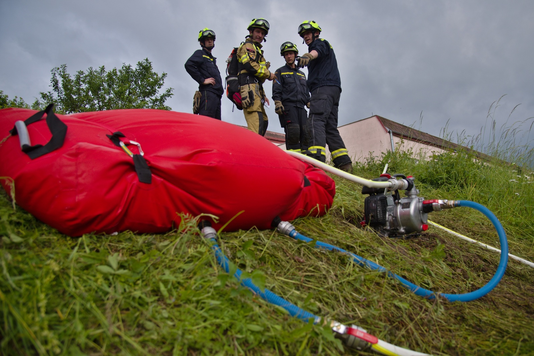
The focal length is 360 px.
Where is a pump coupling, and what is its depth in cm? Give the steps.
Location: (439, 205)
Endpoints: (423, 206), (459, 203)
Size in the image = √((459 - 423)² + (206 - 203)²) = 36 px
Real size ≈ 16.9 cm
Distance from the camera = focal length · real size / size in the image = 360 · 16.9 / 36 = 169.0 cm
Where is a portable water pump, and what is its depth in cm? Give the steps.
Location: (399, 208)
Endpoints: (363, 207), (455, 206)
Size in the image = √((455 - 363)² + (207 - 206)²) = 92 px
Real size ≈ 44.7 cm
Distance from the camera = focal length · real size / size in the image = 360 · 44.7 / 92 = 174.9 cm
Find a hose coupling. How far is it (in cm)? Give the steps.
Location: (353, 336)
Endpoints: (330, 325), (375, 343)
Size in the image = √((375 - 330)² + (343 - 325)²) = 48 px
Real size ≈ 14.4 cm
Distance from the camera = focal length · real size / size in the image = 360 · 14.4 / 48 = 108.0 cm
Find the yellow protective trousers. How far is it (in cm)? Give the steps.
Location: (256, 111)
Endpoints: (255, 82), (257, 133)
Size in the image = √((257 - 255)² + (133 - 82)²) = 51 px
Real size ≈ 52.9 cm
Distance from the camera = focal length · real size / size in the image = 360 · 52.9 / 51 = 373.4 cm
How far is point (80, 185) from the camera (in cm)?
115.3
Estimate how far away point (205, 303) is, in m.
1.06
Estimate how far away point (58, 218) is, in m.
1.15
